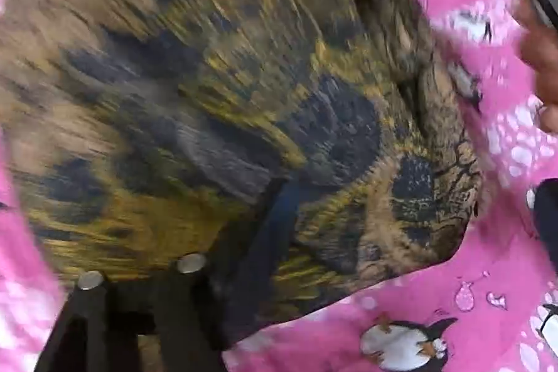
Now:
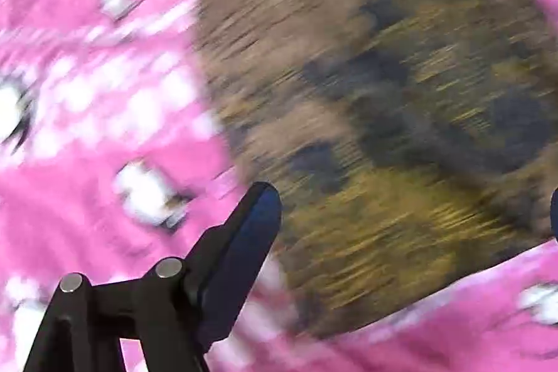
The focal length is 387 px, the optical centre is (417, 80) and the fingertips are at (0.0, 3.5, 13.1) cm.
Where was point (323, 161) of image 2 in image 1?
[78, 183]
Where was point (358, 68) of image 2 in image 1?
[131, 60]
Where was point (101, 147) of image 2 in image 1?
out of view
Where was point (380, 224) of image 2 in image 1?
[144, 266]
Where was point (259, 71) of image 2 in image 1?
[34, 65]
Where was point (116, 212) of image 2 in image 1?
out of view
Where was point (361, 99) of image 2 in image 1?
[128, 102]
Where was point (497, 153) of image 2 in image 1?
[302, 174]
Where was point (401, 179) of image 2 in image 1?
[165, 209]
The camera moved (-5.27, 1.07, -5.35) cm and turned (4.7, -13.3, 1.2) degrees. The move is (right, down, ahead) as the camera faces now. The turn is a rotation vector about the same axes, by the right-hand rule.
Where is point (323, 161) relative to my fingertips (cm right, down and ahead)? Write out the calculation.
Same point in image 1: (78, 183)
Lens distortion: too large to triangulate
Estimated depth ≈ 17.0 cm
Right of the camera ≈ -4.3 cm
Down from the camera ≈ 3.7 cm
Offset = (right, down, depth) - fingertips = (-4.3, 3.7, 17.0) - (0.0, 3.5, 13.1) = (-4.3, 0.2, 3.9) cm
Between the fingers? no
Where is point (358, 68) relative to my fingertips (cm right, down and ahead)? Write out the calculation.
Same point in image 1: (131, 60)
Lens distortion: too large to triangulate
Estimated depth ≈ 19.5 cm
Right of the camera = (x - centre x) · depth / focal length = (358 - 417) · 19.5 / 387 = -3.0 cm
Down from the camera = (y - centre y) · depth / focal length = (68 - 80) · 19.5 / 387 = -0.6 cm
Offset = (right, down, depth) - fingertips = (-3.0, -0.6, 19.5) - (0.0, 3.5, 13.1) = (-3.0, -4.1, 6.4) cm
Between the fingers? no
